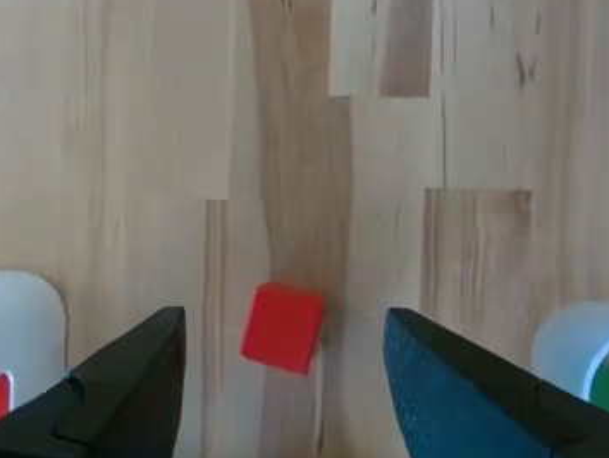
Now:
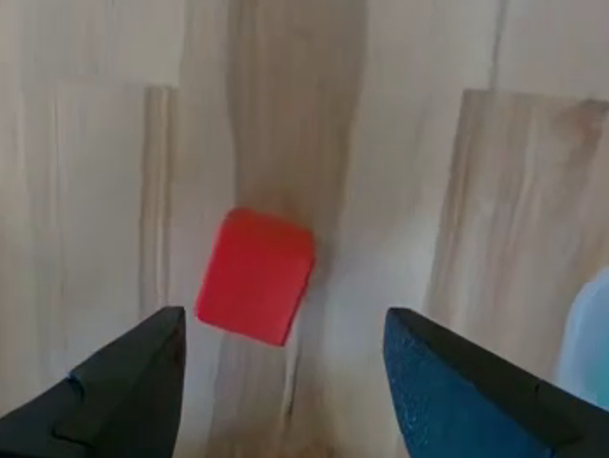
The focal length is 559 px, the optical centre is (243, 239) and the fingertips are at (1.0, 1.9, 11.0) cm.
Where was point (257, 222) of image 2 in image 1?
[283, 288]
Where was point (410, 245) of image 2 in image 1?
[401, 300]
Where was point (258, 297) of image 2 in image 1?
[285, 337]
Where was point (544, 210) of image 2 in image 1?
[498, 270]
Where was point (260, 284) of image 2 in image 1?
[286, 328]
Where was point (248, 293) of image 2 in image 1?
[278, 335]
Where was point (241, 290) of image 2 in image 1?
[272, 333]
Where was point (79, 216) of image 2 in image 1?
[160, 291]
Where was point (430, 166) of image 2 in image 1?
[408, 242]
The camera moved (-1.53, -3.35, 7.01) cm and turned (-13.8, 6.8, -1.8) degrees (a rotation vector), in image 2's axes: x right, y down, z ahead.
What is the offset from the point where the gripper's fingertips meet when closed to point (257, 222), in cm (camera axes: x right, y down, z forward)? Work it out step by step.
In image 1: (283, 288)
Lens distortion: small
Corrected for the turn = (283, 288) rotated by (13.8, -6.8, 1.8) degrees = (217, 153)
Disparity in y = 153 - 222 = -69 px
Pixels from centre = 153 - 239 = -86 px
Depth = (focal length * move down - pixels from centre * move ahead) / disparity = (559 * (-3.35) - (-86) * 7.01) / (-69) = (-1872.65 - (-602.86)) / (-69) = -1269.79 / (-69) = 18.4 cm
Right of the camera = (x - centre x) * depth / focal length = (257 - 243) * 18.4 / 559 = 0.5 cm
Down from the camera = (y - centre y) * depth / focal length = (222 - 239) * 18.4 / 559 = -0.6 cm
Offset = (right, down, depth) - fingertips = (0.5, -0.6, 18.4) - (1.0, 1.9, 11.0) = (-0.5, -2.5, 7.4) cm
Between the fingers? no
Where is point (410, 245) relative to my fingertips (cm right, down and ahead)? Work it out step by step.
In image 1: (401, 300)
Lens distortion: small
Corrected for the turn = (401, 300) rotated by (13.8, -6.8, 1.8) degrees = (331, 169)
Disparity in x = 331 - 410 = -79 px
Pixels from centre = 331 - 243 = 88 px
Depth = (focal length * move right - pixels from centre * move ahead) / disparity = (559 * (-1.53) - 88 * 7.01) / (-79) = (-855.27 - 616.88) / (-79) = -1472.15 / (-79) = 18.6 cm
Right of the camera = (x - centre x) * depth / focal length = (410 - 243) * 18.6 / 559 = 5.6 cm
Down from the camera = (y - centre y) * depth / focal length = (245 - 239) * 18.6 / 559 = 0.2 cm
Offset = (right, down, depth) - fingertips = (5.6, 0.2, 18.6) - (1.0, 1.9, 11.0) = (4.6, -1.7, 7.6) cm
Between the fingers? no
